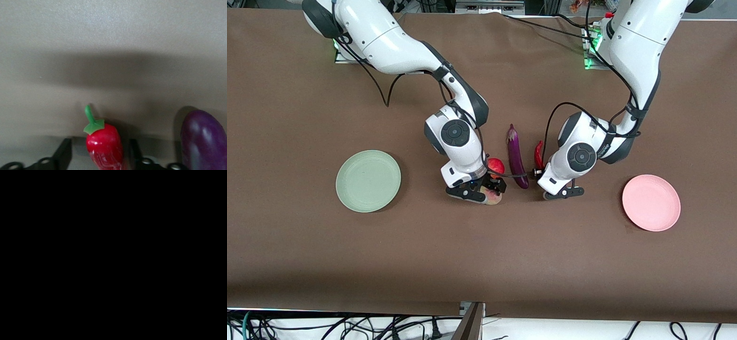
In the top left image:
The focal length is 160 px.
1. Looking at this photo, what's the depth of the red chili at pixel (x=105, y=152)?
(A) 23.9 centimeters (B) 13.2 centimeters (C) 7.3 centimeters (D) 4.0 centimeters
B
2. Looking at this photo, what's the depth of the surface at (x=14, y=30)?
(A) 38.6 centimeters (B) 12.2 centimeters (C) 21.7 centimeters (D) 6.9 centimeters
B
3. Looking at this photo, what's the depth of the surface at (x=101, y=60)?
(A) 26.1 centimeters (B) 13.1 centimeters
B
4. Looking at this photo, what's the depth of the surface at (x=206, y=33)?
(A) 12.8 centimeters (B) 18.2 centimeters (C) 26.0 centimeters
A
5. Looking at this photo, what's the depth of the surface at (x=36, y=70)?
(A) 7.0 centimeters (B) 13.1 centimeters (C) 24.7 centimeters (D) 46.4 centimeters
B
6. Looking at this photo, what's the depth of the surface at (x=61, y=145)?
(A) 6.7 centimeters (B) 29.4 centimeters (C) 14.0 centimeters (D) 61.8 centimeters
C
